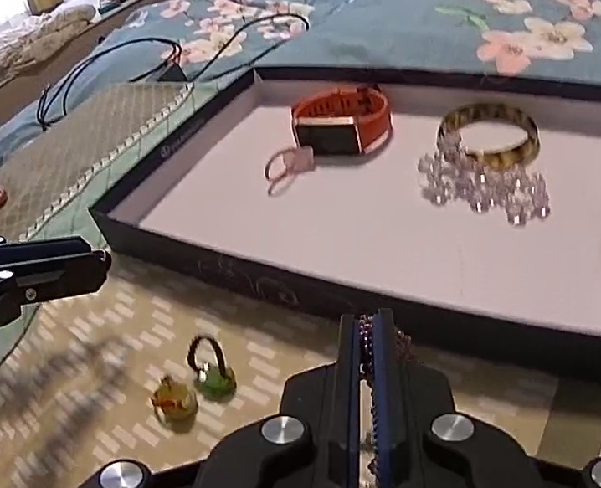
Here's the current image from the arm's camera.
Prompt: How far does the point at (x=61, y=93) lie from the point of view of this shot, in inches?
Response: 38.1in.

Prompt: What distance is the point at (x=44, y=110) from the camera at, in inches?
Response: 37.5in.

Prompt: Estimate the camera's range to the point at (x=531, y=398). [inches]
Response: 6.9in.

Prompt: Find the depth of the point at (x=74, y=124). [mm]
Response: 502mm.

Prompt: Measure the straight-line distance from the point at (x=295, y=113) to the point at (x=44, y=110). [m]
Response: 0.829m.

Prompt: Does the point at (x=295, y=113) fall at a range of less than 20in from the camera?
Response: Yes.

